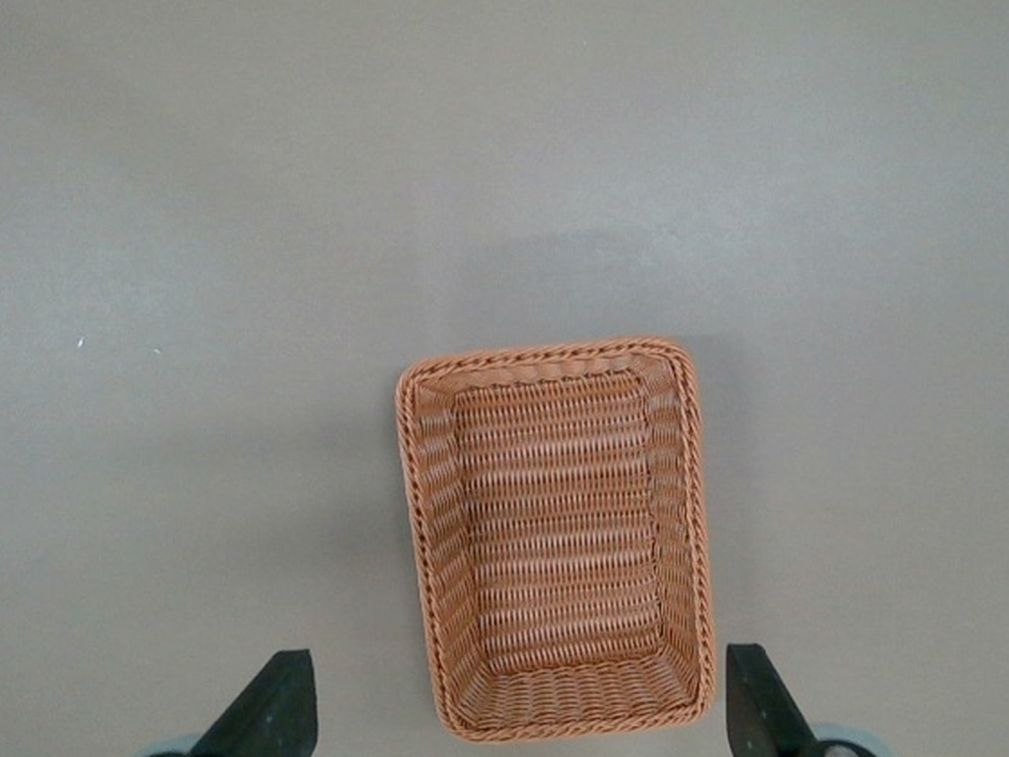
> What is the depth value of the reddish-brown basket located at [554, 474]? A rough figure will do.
25 inches
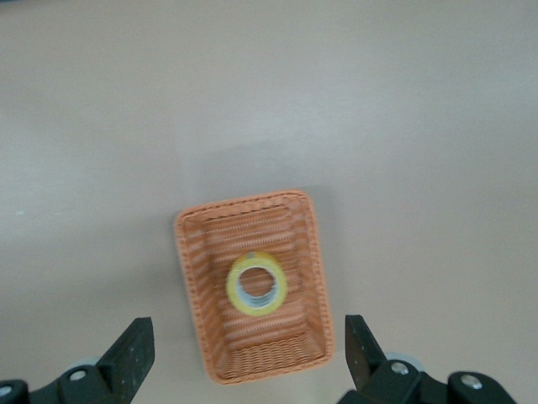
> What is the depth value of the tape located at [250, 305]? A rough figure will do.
24 inches
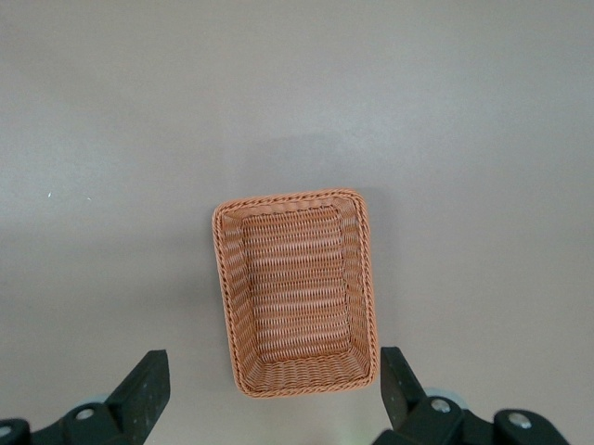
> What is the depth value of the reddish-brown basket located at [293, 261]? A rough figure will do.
25 inches
